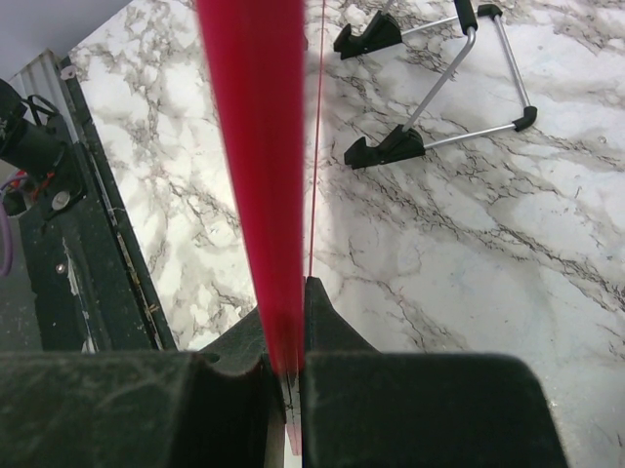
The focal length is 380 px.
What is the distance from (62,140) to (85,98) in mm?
94

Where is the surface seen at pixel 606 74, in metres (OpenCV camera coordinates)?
(0.251, -0.139, 0.325)

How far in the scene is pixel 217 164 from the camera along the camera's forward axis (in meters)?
0.444

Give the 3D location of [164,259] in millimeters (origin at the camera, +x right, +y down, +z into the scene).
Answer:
(-164, 26, 417)

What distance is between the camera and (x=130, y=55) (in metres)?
0.595

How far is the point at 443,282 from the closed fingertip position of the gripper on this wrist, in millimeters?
195

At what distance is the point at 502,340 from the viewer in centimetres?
27.9

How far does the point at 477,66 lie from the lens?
1.221ft

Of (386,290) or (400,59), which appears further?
(400,59)

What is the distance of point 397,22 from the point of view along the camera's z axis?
42.9 centimetres

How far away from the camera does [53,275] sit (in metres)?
0.463

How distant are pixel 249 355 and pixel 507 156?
0.324 metres

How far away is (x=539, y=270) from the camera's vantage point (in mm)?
288

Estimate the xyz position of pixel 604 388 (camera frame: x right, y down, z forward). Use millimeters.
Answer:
(191, 100, 249)

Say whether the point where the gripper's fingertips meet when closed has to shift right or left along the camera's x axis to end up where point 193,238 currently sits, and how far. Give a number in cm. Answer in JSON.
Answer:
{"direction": "left", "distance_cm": 12.5}

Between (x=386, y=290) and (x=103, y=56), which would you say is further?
(x=103, y=56)

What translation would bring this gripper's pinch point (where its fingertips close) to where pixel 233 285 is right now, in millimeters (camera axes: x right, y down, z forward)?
(-73, 28, 226)

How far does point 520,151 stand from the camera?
326 mm

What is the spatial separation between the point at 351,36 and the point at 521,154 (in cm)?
22.9

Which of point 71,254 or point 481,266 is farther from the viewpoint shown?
point 71,254

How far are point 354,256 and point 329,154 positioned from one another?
11.6cm

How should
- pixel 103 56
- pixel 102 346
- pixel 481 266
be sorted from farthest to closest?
pixel 103 56 → pixel 102 346 → pixel 481 266

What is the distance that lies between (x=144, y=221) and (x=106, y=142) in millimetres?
165

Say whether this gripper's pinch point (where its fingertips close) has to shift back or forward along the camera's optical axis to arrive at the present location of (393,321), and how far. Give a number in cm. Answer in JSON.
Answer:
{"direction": "forward", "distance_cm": 16.2}

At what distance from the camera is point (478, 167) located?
0.334m

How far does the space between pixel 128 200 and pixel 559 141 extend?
46.3 cm

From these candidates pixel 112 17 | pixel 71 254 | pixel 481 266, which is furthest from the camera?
pixel 112 17
